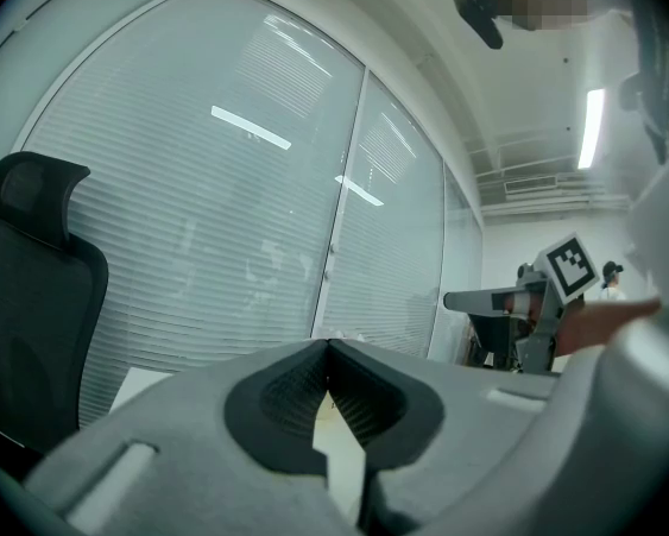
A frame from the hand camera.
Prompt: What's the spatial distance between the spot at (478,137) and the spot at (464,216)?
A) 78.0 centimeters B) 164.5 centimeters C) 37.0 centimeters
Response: B) 164.5 centimeters

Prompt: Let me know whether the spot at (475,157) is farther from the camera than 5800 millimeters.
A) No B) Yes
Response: A) No

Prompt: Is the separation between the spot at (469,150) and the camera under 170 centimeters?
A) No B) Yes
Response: A) No

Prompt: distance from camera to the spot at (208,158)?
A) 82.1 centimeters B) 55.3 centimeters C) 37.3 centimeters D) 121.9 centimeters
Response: C) 37.3 centimeters

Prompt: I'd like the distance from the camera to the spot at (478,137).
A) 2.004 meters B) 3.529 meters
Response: A) 2.004 meters

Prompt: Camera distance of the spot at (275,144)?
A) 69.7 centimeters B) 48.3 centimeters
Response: B) 48.3 centimeters

